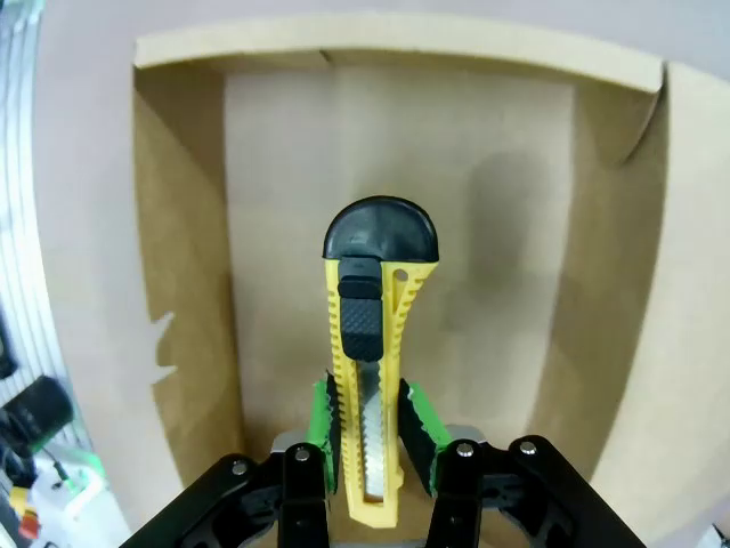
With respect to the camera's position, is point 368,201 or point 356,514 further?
point 356,514

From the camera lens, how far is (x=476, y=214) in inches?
7.91

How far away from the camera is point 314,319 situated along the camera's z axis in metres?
0.23

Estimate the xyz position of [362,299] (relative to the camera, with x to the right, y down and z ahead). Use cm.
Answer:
(-0.1, 0.5, 13.0)

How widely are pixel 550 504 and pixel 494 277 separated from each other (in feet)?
0.45

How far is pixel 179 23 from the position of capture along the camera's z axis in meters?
0.18

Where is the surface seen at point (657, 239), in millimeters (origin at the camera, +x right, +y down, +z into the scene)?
(99, -15, 116)

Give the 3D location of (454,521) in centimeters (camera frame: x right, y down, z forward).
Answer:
(2.0, 5.4, 8.3)

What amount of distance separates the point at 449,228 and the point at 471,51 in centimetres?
10.9

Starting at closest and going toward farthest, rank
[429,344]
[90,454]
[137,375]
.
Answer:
[429,344]
[137,375]
[90,454]

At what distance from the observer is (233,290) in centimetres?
22.6

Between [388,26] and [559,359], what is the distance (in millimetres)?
177

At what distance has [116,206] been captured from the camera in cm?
21.9

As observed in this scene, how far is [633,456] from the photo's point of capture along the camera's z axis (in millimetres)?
139

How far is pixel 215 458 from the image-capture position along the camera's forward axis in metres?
0.21

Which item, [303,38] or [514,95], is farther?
[514,95]

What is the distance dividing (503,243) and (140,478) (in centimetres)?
32.5

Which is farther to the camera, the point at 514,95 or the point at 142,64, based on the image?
the point at 514,95

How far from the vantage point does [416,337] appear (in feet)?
0.73

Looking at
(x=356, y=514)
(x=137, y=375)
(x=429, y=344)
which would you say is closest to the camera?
(x=356, y=514)

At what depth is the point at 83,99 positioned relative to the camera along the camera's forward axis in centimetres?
20.0

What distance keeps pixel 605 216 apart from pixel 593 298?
0.04 metres

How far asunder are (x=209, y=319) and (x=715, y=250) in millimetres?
226
